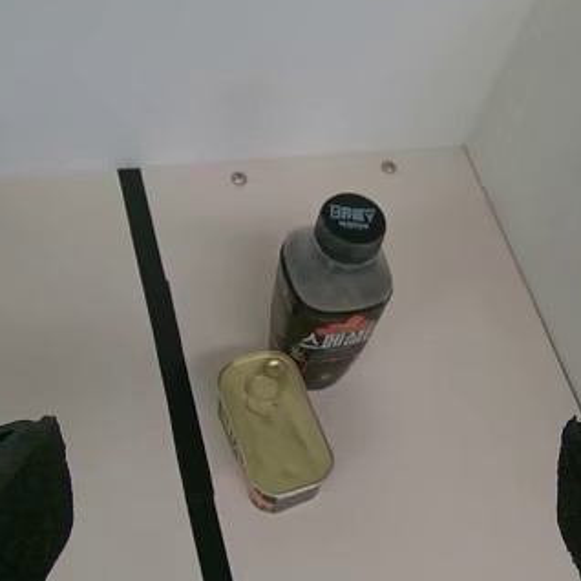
<question>Set the gripper width for the tin: how wide is it in millimeters? Reply in plain English.</question>
<answer>I'd say 59 mm.</answer>
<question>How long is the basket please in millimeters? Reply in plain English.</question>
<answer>I can't spot any basket.</answer>
